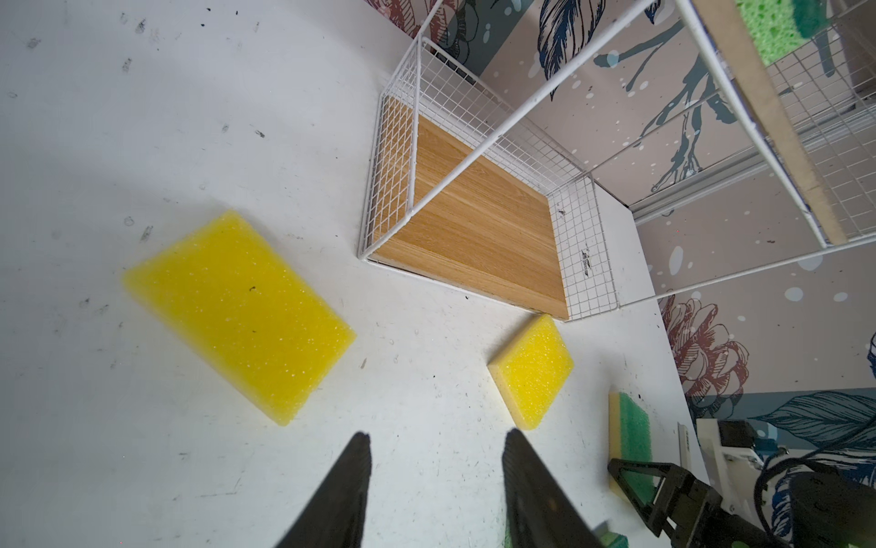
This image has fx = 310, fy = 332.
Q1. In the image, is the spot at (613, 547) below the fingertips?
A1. Yep.

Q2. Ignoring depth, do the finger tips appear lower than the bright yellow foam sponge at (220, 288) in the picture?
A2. Yep.

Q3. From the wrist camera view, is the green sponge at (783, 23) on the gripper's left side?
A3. Nope.

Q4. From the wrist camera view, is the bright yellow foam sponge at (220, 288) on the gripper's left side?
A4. Yep.

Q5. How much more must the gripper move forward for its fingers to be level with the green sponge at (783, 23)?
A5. About 3.9in.

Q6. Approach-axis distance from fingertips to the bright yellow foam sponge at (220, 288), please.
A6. About 3.8in.

